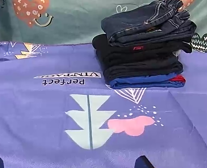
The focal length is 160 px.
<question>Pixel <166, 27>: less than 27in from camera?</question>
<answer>yes</answer>
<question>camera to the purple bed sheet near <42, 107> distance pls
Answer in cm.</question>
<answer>~31.7cm</answer>
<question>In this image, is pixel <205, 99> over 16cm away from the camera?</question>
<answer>yes</answer>
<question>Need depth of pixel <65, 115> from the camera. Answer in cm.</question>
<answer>~30.2cm</answer>
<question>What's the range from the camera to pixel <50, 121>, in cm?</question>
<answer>~28.4cm</answer>
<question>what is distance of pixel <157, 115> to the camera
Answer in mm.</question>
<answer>~313mm</answer>
